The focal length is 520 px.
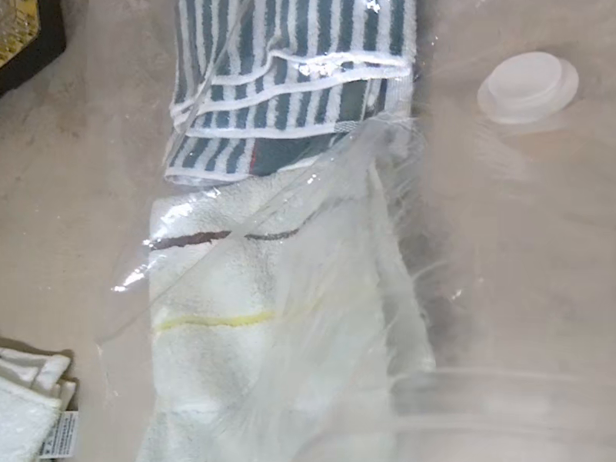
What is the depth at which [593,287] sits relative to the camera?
0.798ft

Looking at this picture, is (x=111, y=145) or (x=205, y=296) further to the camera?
(x=111, y=145)

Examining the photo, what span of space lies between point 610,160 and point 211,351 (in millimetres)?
264

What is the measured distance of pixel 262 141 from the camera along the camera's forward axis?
35.6 centimetres

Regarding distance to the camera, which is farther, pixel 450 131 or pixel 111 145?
pixel 111 145

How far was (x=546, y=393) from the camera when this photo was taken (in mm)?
245

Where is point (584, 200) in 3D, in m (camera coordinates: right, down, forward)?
(0.149, -0.016, 0.255)

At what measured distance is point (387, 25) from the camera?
31.7cm

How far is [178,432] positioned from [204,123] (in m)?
0.190

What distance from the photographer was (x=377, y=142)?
0.304 meters

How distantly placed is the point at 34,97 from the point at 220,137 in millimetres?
271

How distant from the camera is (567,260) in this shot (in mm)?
253

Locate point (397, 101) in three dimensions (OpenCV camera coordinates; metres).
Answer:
(0.055, -0.073, 0.313)

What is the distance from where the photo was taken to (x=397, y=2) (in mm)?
318

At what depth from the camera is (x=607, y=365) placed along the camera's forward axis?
230 millimetres

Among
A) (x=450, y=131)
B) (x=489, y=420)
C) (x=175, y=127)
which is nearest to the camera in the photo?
(x=489, y=420)

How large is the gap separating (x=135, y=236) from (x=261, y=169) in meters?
0.140

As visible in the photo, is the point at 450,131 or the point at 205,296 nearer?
the point at 450,131

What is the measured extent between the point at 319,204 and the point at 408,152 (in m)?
0.066

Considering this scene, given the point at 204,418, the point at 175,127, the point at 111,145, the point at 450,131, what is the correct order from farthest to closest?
the point at 111,145
the point at 175,127
the point at 204,418
the point at 450,131

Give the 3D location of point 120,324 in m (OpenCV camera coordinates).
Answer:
(-0.131, 0.066, 0.430)

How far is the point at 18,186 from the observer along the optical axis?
0.541 m

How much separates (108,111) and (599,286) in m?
0.420
